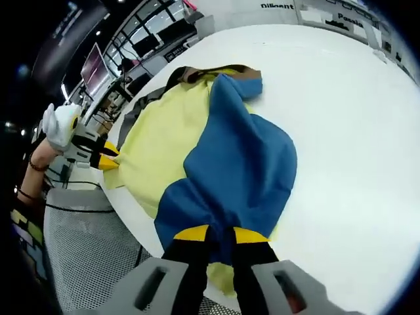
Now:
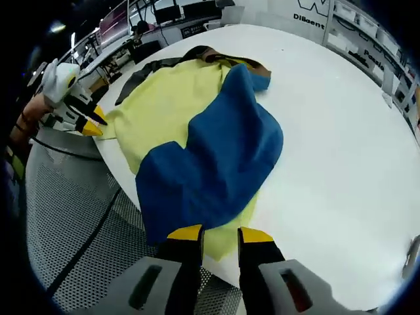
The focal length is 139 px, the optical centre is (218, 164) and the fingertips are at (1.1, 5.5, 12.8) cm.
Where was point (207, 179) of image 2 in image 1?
[222, 221]
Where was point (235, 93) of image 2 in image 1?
[223, 110]
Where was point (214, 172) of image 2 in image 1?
[223, 214]
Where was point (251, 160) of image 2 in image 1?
[263, 190]
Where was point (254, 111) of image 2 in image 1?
[249, 126]
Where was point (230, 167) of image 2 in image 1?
[240, 204]
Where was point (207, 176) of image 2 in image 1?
[221, 219]
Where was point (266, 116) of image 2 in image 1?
[269, 128]
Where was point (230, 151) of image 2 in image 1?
[236, 185]
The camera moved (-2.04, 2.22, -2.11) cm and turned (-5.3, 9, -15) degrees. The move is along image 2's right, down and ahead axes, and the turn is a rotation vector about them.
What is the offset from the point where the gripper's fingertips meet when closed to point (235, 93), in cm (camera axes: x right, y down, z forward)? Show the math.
In image 1: (223, 110)
Lens distortion: too large to triangulate
Estimated depth ≈ 16.1 cm
Right of the camera ≈ 2.3 cm
Down from the camera ≈ -9.1 cm
From the fingertips = (right, down, depth) - fingertips = (2.3, -9.1, 16.1) - (1.1, 5.5, 12.8) = (1.2, -14.6, 3.3) cm
Is that point where the fingertips would close? no
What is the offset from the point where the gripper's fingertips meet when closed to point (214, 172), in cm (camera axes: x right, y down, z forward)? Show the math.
In image 1: (223, 214)
Lens distortion: small
Without the rotation = (223, 214) rotated by (5.3, -9, 15) degrees = (190, 197)
Disparity in y = 197 - 172 = 25 px
Pixels from centre = 197 - 164 = 33 px
Depth = (focal length · move down - pixels from centre · move ahead) / disparity = (139 · 2.22 - 33 · (-2.11)) / 25 = (308.58 - (-69.63)) / 25 = 378.21 / 25 = 15.1 cm
Right of the camera = (x - centre x) · depth / focal length = (214 - 218) · 15.1 / 139 = -0.4 cm
Down from the camera = (y - centre y) · depth / focal length = (172 - 164) · 15.1 / 139 = 0.9 cm
From the fingertips = (right, down, depth) - fingertips = (-0.4, 0.9, 15.1) - (1.1, 5.5, 12.8) = (-1.5, -4.6, 2.3) cm
Is that point where the fingertips would close? no
